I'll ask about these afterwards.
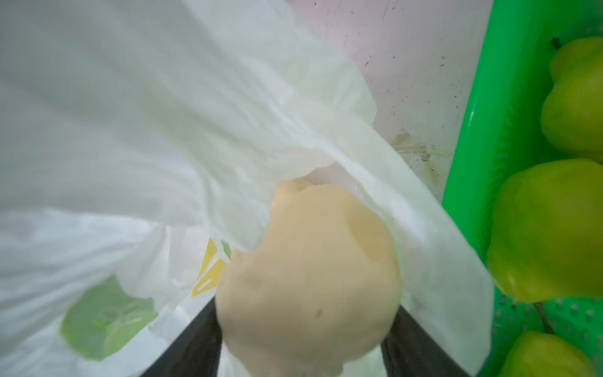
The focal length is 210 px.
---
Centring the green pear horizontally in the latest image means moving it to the left.
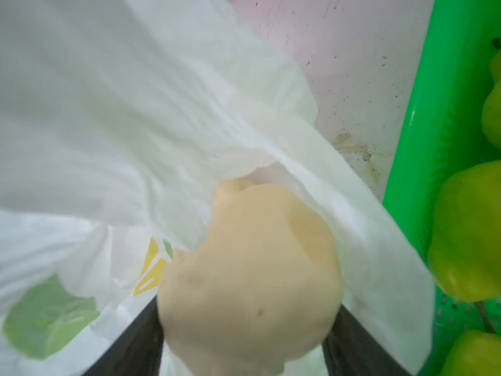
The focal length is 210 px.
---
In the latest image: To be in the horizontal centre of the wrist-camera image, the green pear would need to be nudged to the left.
